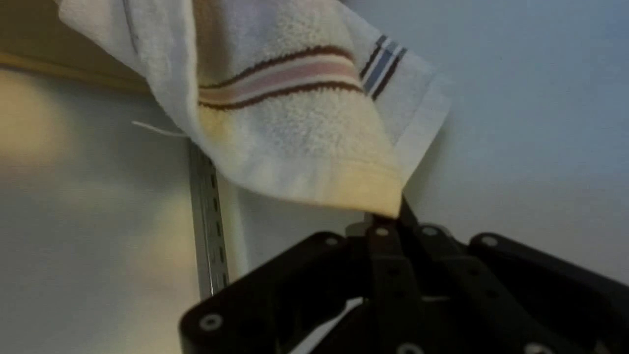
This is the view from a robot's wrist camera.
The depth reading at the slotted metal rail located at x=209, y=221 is 47.6 centimetres.
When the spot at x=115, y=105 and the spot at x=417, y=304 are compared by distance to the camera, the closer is the spot at x=417, y=304.
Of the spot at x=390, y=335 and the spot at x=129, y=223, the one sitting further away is the spot at x=129, y=223.
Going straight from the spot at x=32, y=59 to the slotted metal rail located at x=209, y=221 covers 26.4 centimetres.
